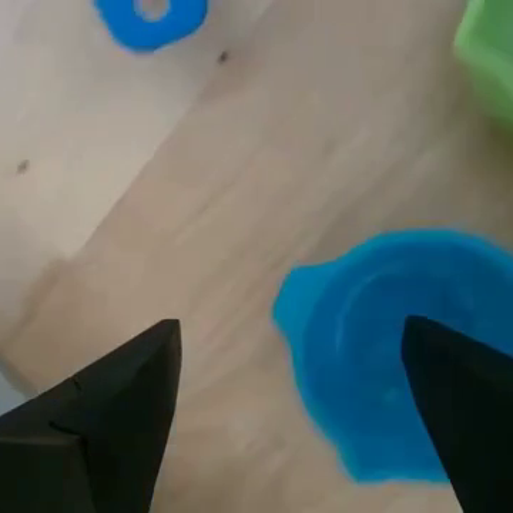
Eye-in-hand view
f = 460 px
Question: Panning which way, left or right, would be a mistake if you want the light blue cup at (436, 275) centred in the shot?
Answer: Left.

Question: If you counted objects on each side of the photo's vertical midline, which side's count, left or right, would include the light blue cup at (436, 275)?
Answer: Right.

